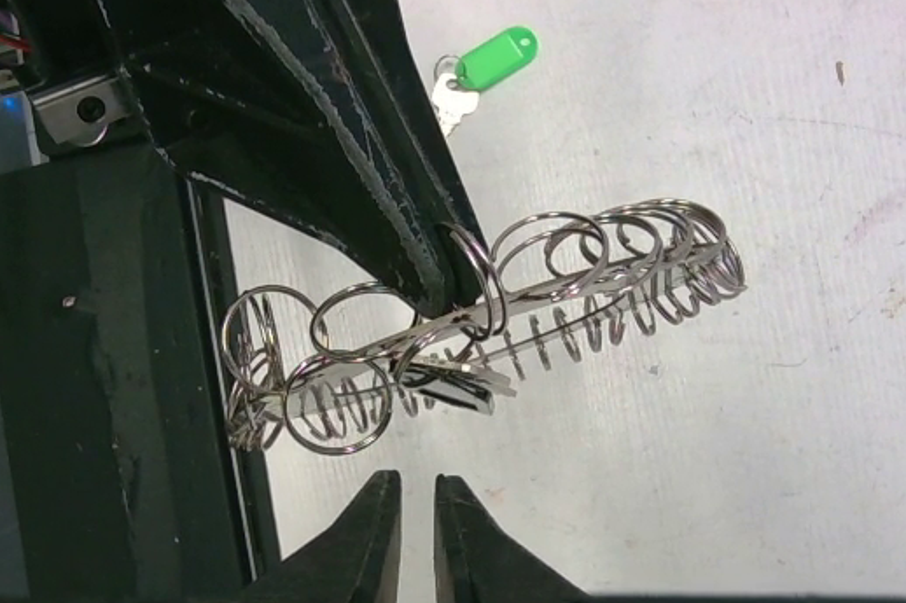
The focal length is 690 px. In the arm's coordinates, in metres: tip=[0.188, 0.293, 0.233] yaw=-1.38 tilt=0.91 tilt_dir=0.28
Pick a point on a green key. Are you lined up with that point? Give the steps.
Green key: pixel (509, 51)
Spot straight below the gripper: (471, 452)
Offset right in the picture ≈ 0.021 m
Offset up in the picture ≈ 0.221 m
Picture right, in the arm's axes = (cos(yaw), sin(yaw)) = (cos(-1.38), sin(-1.38)) = (0.190, -0.982)
Picture up, in the arm's axes = (-sin(yaw), cos(yaw)) = (0.982, 0.190)
Move = offset right × picture right + offset up × picture up = 0.021 × (0.190, -0.982) + 0.221 × (0.982, 0.190) = (0.221, 0.021) m
Target = tip + move = (0.188, 0.293) + (0.221, 0.021) = (0.409, 0.314) m
Distance to move = √(0.221² + 0.021²) = 0.222 m
Lined up (within 0.02 m)? 0.222 ≥ 0.02, so no
